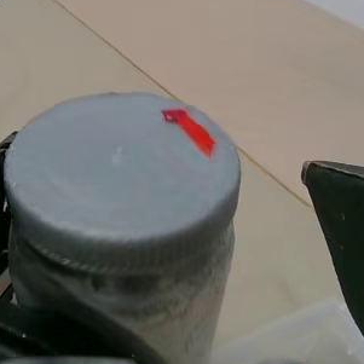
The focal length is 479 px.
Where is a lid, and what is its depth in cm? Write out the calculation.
Location: (122, 173)
Endpoints: (5, 183), (238, 183)
Size in pixels = 238 - 5 = 233 px
True size ≈ 4.5 cm
Distance from the camera = focal length * true size / size in pixels = 479 * 4.5 / 233 = 9.3 cm
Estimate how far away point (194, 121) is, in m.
0.106
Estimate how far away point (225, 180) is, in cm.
9.4
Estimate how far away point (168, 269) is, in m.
0.086
